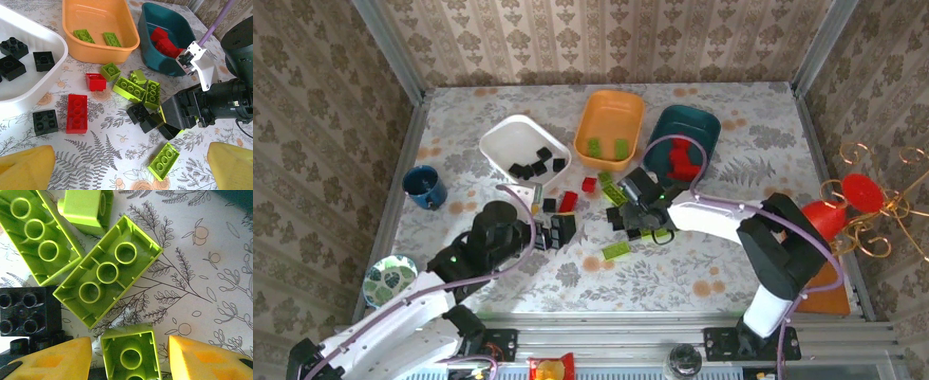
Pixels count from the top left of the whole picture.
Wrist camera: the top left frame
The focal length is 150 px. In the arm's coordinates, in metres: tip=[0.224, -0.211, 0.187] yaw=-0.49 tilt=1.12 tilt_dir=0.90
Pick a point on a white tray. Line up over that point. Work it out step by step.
White tray: at (43, 89)
Spot straight below the gripper: (88, 184)
Error right in the image ~ -0.092 m
Error up in the image ~ 0.120 m
Image right, in the arm's axes = (cos(yaw), sin(yaw)) = (cos(-0.49), sin(-0.49)) = (0.882, -0.471)
Image up, in the arm's axes = (-sin(yaw), cos(yaw)) = (0.471, 0.882)
Move = error right * image right + error up * image up = -0.092 * (0.882, -0.471) + 0.120 * (0.471, 0.882) = (-0.025, 0.149) m
Goal = tip + move = (0.224, -0.211) + (-0.025, 0.149) = (0.199, -0.062) m
Distance to move = sqrt((-0.025)**2 + 0.149**2) = 0.151 m
Lined up already (within 0.02 m)? 0.151 >= 0.02, so no
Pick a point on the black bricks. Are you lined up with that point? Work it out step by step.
Black bricks: at (150, 123)
Spot straight below the gripper: (88, 184)
Error right in the image ~ 0.092 m
Error up in the image ~ 0.097 m
Image right, in the arm's axes = (cos(yaw), sin(yaw)) = (cos(-0.49), sin(-0.49)) = (0.882, -0.471)
Image up, in the arm's axes = (-sin(yaw), cos(yaw)) = (0.471, 0.882)
Move = error right * image right + error up * image up = 0.092 * (0.882, -0.471) + 0.097 * (0.471, 0.882) = (0.127, 0.042) m
Goal = tip + move = (0.224, -0.211) + (0.127, 0.042) = (0.351, -0.169) m
Distance to move = sqrt(0.127**2 + 0.042**2) = 0.134 m
Lined up (within 0.02 m)? 0.134 >= 0.02, so no
